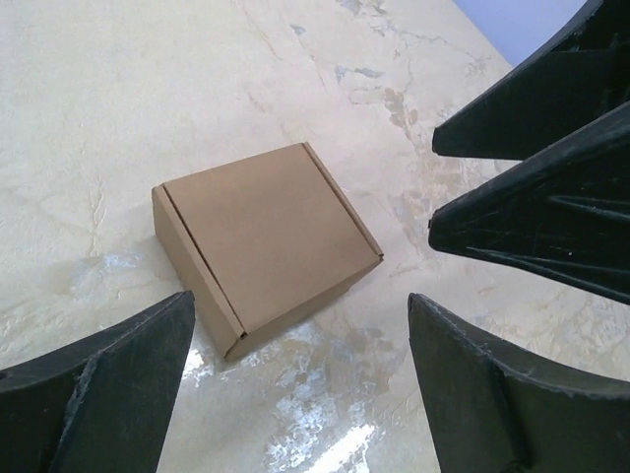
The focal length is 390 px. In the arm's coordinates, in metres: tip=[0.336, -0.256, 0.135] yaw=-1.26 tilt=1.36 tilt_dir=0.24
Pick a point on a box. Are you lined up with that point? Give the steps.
Box: pixel (259, 234)
Going straight down, the gripper lands at: (243, 365)
Gap right in the image ≈ -0.008 m (measured in the arm's xy plane; from this camera angle, the point appears right of the landing spot)
Gap up in the image ≈ 0.064 m
Image right, in the arm's axes = (cos(yaw), sin(yaw)) = (cos(-1.26), sin(-1.26)) = (0.306, -0.952)
Image up, in the arm's axes = (-sin(yaw), cos(yaw)) = (0.952, 0.306)
Move = gap right × image right + gap up × image up = -0.008 × (0.306, -0.952) + 0.064 × (0.952, 0.306) = (0.058, 0.027) m
Target = tip + move = (0.336, -0.256) + (0.058, 0.027) = (0.394, -0.229) m
Distance to move = √(0.058² + 0.027²) = 0.064 m
Lined up (within 0.02 m)? 0.064 ≥ 0.02, so no
